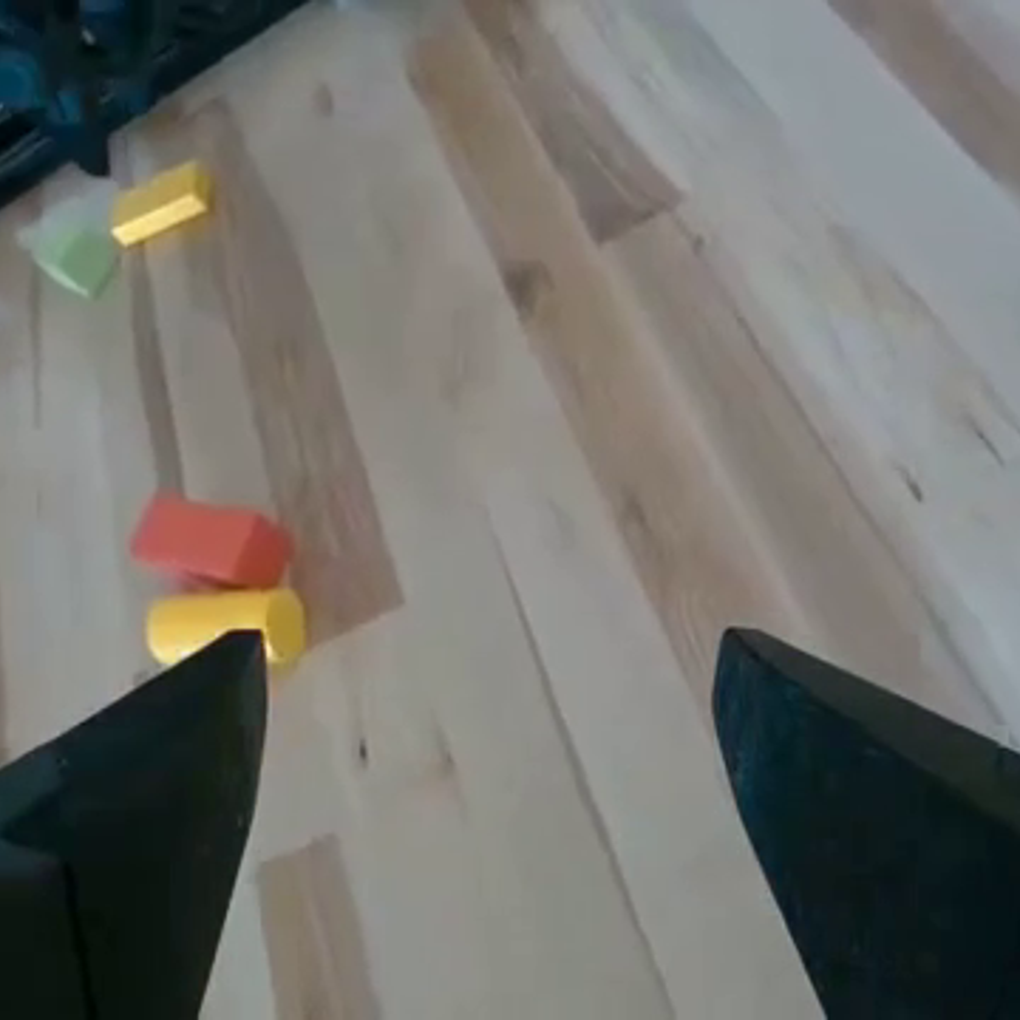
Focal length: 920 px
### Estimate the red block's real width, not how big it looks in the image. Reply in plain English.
3.4 cm

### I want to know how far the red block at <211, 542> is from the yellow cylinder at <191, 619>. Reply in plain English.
Just about 3.3 cm.

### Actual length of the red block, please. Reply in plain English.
Maybe 7.0 cm.

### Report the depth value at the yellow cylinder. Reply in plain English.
Approximately 37.9 cm.

